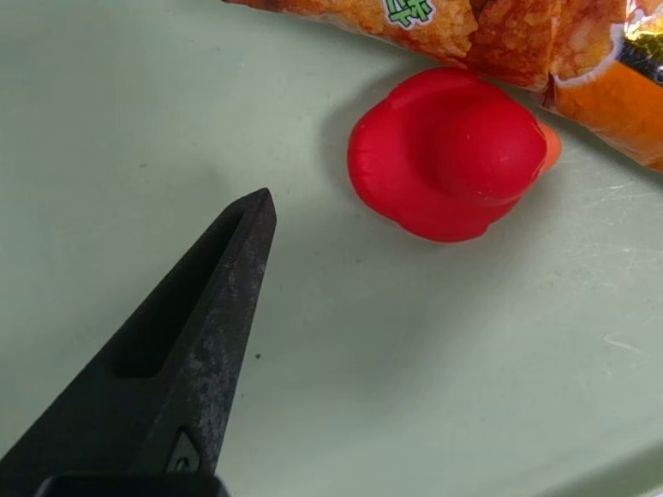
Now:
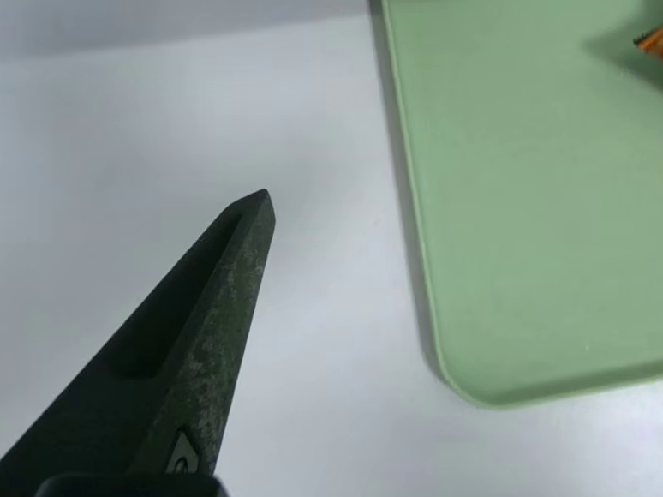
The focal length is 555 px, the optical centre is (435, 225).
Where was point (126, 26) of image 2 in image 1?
out of view
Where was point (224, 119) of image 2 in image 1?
out of view
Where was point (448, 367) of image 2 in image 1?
out of view
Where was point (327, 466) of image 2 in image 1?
out of view
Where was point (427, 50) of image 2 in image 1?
out of view
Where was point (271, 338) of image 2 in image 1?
out of view
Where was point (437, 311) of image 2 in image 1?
out of view
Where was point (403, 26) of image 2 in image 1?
out of view
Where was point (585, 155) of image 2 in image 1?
hidden
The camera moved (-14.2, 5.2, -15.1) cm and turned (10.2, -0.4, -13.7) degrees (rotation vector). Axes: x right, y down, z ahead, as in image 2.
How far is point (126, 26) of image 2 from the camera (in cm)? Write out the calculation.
In image 1: out of view, so can't triangulate
Depth by eye: about 30.1 cm
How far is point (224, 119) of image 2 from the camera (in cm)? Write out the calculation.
In image 1: out of view, so can't triangulate
Depth by eye: about 30.1 cm
